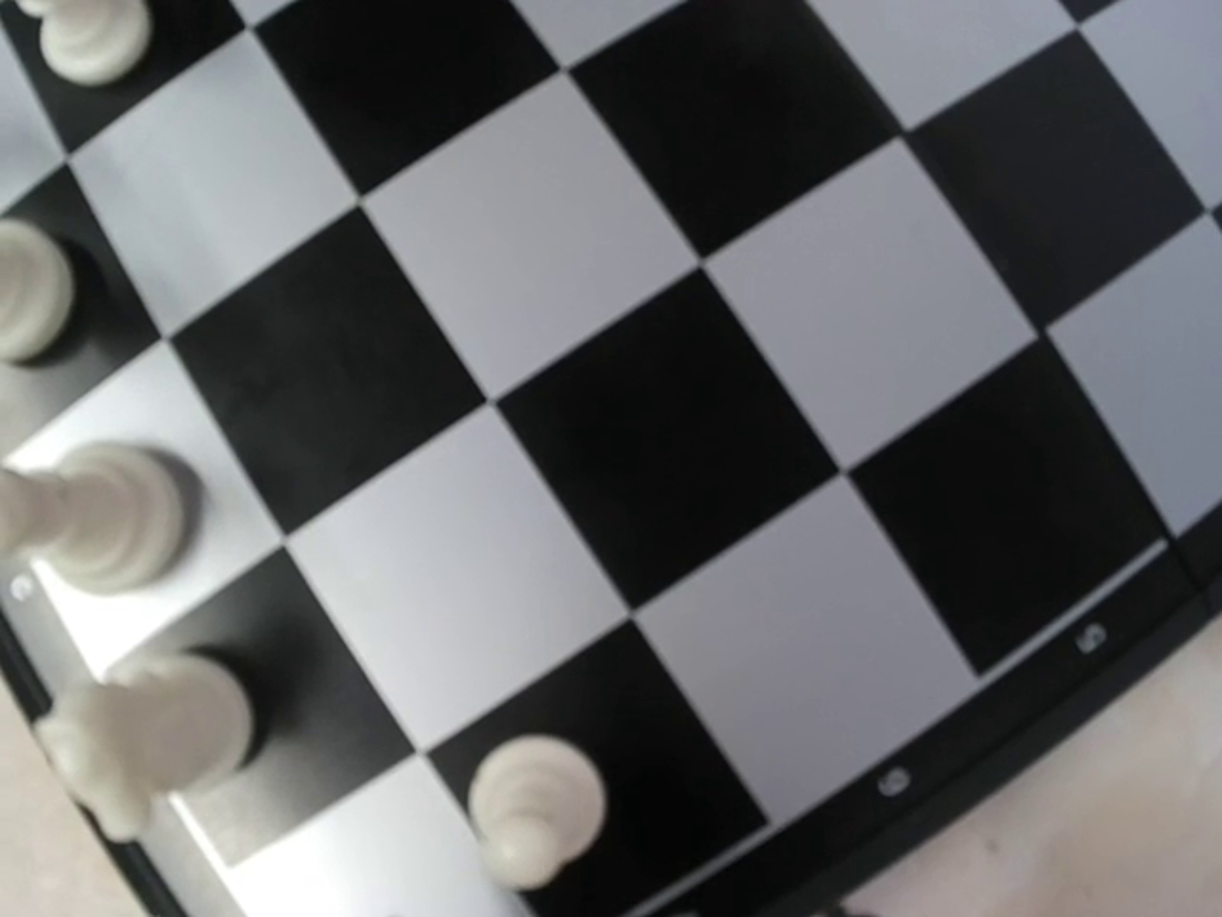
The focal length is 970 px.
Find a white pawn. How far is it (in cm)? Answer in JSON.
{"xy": [537, 778], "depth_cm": 11.2}
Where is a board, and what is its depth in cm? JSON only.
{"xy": [697, 390], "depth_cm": 12.0}
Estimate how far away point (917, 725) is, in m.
0.117
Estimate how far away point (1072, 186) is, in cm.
12.0
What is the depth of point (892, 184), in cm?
12.1
